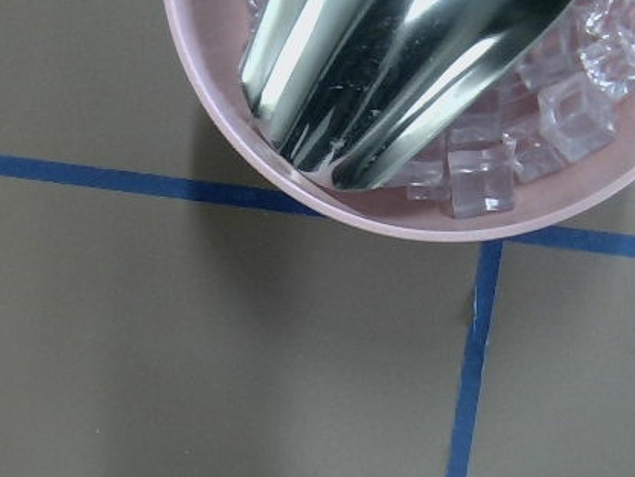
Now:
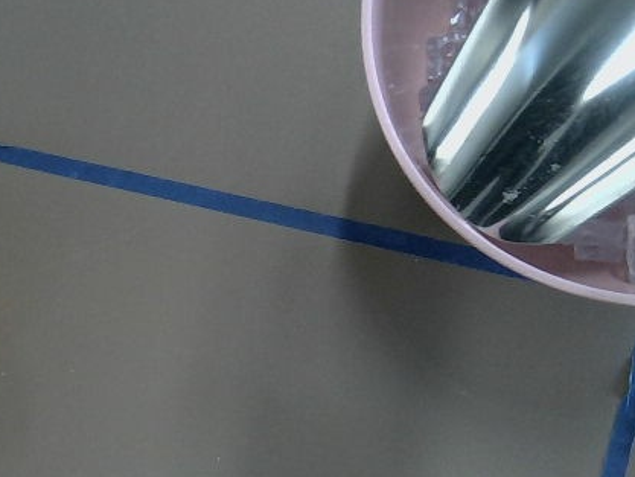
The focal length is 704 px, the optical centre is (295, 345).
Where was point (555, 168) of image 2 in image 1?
[375, 113]
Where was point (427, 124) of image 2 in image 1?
[246, 80]
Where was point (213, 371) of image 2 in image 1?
[81, 345]
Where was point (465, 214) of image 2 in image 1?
[296, 166]
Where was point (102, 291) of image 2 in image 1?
out of view
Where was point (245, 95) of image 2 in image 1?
[77, 62]
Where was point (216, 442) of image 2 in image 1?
[93, 415]
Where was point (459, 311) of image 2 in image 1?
[312, 260]
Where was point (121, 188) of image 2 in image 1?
out of view
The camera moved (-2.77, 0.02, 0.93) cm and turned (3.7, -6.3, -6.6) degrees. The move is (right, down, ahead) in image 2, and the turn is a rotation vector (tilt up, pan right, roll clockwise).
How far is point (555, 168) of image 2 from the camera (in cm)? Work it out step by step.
Match in image 1: (375, 113)
Lens distortion: small
Without the rotation = (375, 113) rotated by (-3.7, 6.3, 6.6) degrees = (476, 173)
Shift in x = 476 - 555 = -79 px
Pixels from centre = 476 - 295 = 181 px
Depth = (focal length · move right - pixels from centre · move ahead) / shift = (704 · (-2.77) - 181 · 0.93) / (-79) = (-1950.08 - 168.33) / (-79) = -2118.41 / (-79) = 26.8 cm
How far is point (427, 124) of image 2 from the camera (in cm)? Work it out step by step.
Match in image 1: (246, 80)
Lens distortion: small
Without the rotation = (246, 80) rotated by (-3.7, 6.3, 6.6) degrees = (351, 131)
Shift in x = 351 - 427 = -76 px
Pixels from centre = 351 - 295 = 56 px
Depth = (focal length · move right - pixels from centre · move ahead) / shift = (704 · (-2.77) - 56 · 0.93) / (-76) = (-1950.08 - 52.08) / (-76) = -2002.16 / (-76) = 26.3 cm
